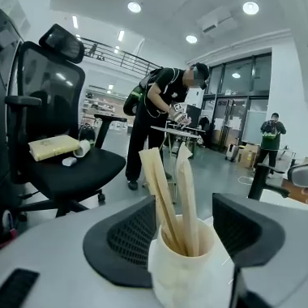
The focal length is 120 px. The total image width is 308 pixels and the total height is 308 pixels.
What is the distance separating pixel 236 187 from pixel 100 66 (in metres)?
6.012

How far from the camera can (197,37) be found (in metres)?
3.736

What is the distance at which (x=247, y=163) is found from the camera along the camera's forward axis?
2.727m

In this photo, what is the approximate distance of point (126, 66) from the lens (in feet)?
15.748

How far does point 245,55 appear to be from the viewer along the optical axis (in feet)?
9.742

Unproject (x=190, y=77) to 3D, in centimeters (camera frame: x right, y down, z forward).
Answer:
(32.5, -72.9, 98.9)

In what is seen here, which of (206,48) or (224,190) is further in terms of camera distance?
(206,48)

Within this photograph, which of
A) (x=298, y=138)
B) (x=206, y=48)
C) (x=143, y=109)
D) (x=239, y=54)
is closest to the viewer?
(x=143, y=109)

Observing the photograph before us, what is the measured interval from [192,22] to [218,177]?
5782 mm

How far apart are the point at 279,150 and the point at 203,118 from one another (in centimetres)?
333.2

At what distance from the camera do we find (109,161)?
719 mm

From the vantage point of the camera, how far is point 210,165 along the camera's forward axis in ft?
8.665

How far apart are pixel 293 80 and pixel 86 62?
23.831ft

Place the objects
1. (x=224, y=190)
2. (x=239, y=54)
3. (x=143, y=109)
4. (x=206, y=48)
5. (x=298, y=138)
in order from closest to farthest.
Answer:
(x=143, y=109)
(x=224, y=190)
(x=298, y=138)
(x=239, y=54)
(x=206, y=48)

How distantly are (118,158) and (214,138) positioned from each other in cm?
490.7

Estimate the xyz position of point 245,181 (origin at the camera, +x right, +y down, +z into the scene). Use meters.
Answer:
(1.660, 0.583, 1.870)

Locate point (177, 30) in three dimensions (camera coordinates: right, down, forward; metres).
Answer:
(0.685, -5.301, 3.686)

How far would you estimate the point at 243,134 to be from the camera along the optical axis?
3.631 metres

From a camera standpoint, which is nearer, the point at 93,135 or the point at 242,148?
the point at 93,135

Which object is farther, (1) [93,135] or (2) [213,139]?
(2) [213,139]

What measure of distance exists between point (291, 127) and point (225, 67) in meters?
4.014

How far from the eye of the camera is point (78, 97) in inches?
32.04

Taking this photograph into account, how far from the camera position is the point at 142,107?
119.5 cm
